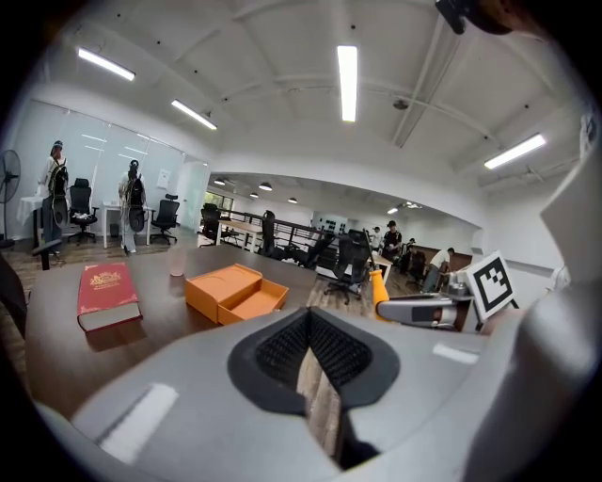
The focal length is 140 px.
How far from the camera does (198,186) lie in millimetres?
3621

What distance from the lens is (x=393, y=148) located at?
99.15 inches

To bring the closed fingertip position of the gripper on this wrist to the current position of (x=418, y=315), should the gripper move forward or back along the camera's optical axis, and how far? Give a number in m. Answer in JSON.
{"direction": "forward", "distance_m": 0.026}

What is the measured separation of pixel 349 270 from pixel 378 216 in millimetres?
2804

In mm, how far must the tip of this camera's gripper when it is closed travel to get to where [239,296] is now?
391

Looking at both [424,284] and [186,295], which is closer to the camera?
[186,295]

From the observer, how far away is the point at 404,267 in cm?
441.1

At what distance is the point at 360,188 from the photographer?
282.9 cm

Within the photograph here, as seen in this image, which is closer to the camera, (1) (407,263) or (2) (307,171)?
(2) (307,171)

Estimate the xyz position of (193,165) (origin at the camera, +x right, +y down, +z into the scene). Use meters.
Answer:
(-3.476, -2.335, 3.501)

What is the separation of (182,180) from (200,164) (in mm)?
755

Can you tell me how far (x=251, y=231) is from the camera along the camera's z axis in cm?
240.3

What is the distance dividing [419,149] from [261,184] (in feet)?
14.811

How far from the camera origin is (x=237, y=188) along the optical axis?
196.64 inches

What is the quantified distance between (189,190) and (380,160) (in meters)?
5.374

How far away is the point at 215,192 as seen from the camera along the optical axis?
460.2cm

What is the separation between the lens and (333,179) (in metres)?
2.932

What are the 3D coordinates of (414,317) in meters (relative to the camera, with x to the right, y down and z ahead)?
(0.139, 0.099, 0.139)

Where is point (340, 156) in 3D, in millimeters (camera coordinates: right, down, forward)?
(797, -1826, 2831)

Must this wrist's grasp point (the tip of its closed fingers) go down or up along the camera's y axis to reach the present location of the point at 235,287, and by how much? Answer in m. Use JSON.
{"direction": "down", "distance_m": 0.100}

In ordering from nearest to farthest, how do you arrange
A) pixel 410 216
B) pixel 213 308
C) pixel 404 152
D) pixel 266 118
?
pixel 213 308, pixel 404 152, pixel 266 118, pixel 410 216

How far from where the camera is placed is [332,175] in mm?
2926

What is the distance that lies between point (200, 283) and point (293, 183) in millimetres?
4656

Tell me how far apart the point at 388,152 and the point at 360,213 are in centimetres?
201.5

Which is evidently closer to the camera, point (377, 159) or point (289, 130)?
point (377, 159)

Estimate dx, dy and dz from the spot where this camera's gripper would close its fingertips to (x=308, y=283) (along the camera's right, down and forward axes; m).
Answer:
(0.020, 0.193, 0.656)

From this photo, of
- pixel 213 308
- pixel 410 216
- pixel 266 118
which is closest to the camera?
pixel 213 308
